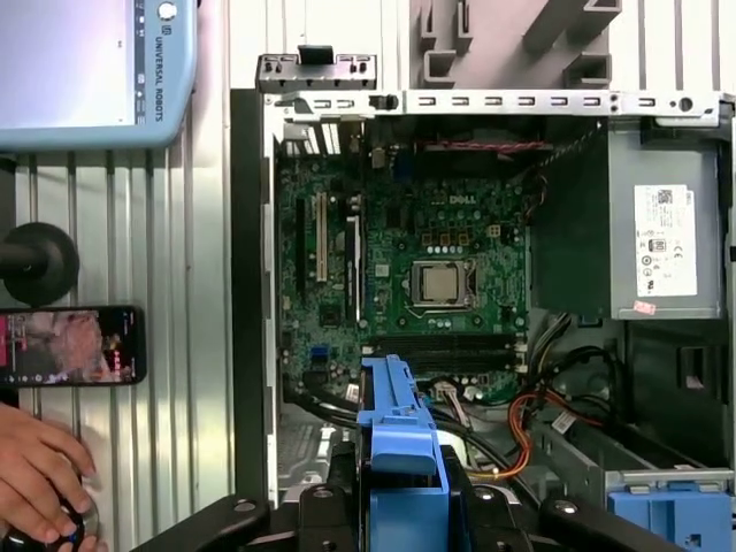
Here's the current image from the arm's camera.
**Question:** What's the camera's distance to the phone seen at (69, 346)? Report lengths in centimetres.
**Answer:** Roughly 44.9 centimetres.

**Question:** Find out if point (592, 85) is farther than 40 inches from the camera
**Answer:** No.

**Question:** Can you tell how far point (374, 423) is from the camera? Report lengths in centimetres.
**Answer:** Roughly 13.9 centimetres.

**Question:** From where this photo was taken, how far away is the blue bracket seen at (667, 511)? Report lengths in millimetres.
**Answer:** Roughly 305 millimetres.

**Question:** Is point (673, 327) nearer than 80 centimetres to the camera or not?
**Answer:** Yes.

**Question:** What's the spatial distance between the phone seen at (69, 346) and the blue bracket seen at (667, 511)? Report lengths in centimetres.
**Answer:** Roughly 52.9 centimetres.

